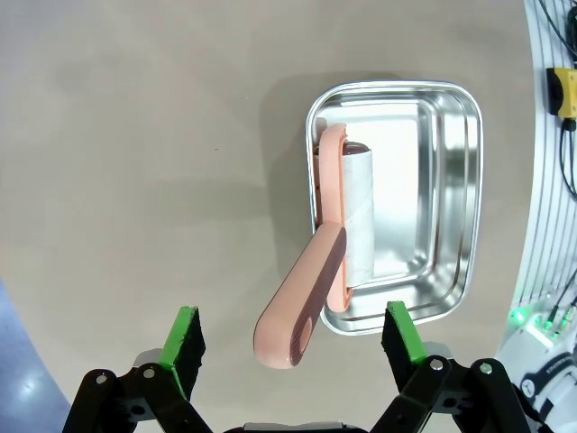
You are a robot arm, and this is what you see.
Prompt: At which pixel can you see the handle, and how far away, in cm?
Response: x=306, y=289, 13.8 cm

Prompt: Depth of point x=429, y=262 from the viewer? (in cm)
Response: 28.2 cm

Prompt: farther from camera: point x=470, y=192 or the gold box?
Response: I can't find the gold box in this picture.

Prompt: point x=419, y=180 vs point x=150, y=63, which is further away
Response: point x=419, y=180

